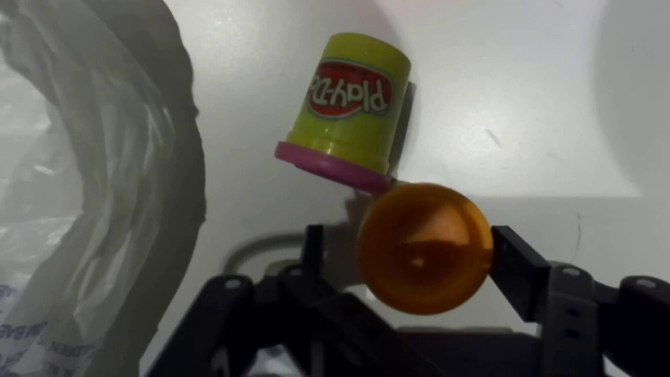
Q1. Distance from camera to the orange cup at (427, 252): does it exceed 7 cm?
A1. yes

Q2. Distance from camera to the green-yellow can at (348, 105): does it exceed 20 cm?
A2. no

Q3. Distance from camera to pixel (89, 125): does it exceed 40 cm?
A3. no

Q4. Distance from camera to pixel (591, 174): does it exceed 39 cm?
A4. no

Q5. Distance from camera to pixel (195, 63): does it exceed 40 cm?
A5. no

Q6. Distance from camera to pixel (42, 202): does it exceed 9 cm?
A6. yes

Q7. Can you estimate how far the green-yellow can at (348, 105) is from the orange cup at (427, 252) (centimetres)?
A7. ~6.5 cm

